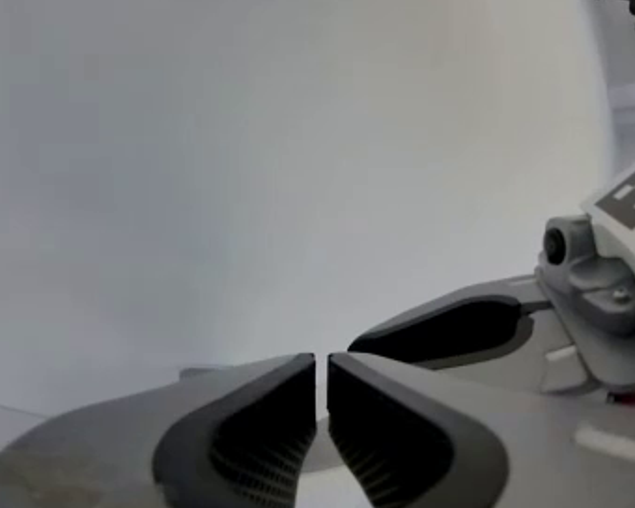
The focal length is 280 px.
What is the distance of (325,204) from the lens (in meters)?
0.251

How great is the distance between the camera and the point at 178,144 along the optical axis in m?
0.184

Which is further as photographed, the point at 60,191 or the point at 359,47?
the point at 359,47

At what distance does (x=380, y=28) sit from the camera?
245 millimetres

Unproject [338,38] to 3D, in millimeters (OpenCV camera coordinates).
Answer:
(22, -210, 226)

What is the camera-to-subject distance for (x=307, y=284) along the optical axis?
0.255m

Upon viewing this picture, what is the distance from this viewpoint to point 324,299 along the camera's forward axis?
266 millimetres

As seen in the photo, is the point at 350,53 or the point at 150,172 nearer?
the point at 150,172

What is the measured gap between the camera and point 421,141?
0.295m

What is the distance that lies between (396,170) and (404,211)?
0.046 metres

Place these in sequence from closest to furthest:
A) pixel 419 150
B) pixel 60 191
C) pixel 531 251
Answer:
1. pixel 60 191
2. pixel 419 150
3. pixel 531 251

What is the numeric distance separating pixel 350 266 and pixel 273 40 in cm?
22.1

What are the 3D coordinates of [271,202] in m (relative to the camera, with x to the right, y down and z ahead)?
(-0.038, -0.042, 0.226)

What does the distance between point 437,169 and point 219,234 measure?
260 mm

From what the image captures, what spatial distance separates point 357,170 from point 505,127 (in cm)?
32.1

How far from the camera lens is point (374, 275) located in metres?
0.291

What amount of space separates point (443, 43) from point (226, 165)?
0.331 meters

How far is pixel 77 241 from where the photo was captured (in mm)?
163

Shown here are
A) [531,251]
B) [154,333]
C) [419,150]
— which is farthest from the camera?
[531,251]

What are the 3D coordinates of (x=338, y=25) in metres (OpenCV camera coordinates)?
(0.022, -0.225, 0.223)

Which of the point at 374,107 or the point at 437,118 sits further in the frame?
the point at 437,118

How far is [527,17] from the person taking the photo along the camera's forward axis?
0.412m

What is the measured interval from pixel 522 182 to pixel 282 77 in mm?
454
